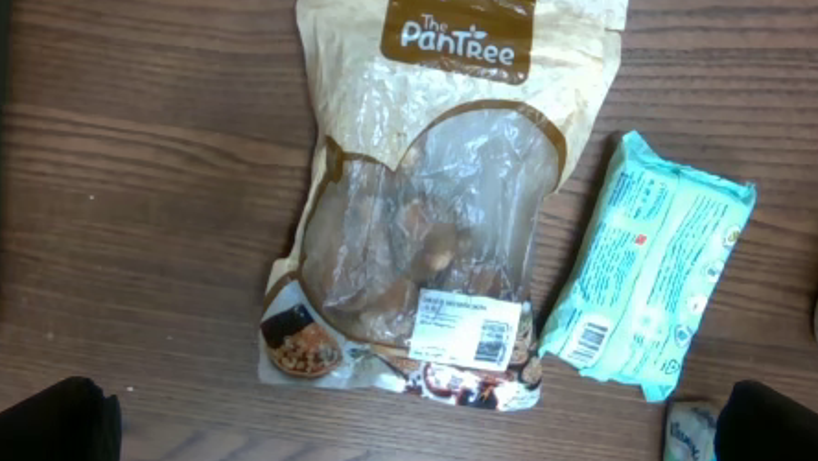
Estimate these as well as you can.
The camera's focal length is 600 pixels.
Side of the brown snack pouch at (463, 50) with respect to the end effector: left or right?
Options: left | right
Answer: right
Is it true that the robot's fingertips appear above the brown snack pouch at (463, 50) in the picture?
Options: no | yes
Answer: no
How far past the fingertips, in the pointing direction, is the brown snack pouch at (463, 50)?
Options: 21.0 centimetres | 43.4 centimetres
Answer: 21.0 centimetres
